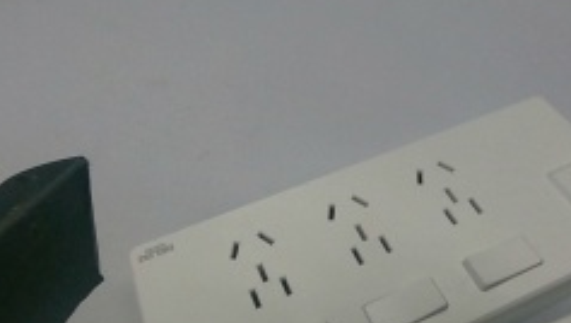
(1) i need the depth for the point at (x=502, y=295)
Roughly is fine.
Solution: 20 cm
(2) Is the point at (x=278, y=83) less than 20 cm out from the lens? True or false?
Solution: false
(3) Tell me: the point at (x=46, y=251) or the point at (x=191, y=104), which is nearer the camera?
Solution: the point at (x=46, y=251)
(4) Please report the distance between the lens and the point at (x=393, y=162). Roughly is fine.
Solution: 24 cm
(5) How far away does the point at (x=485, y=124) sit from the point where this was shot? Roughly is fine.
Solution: 25 cm
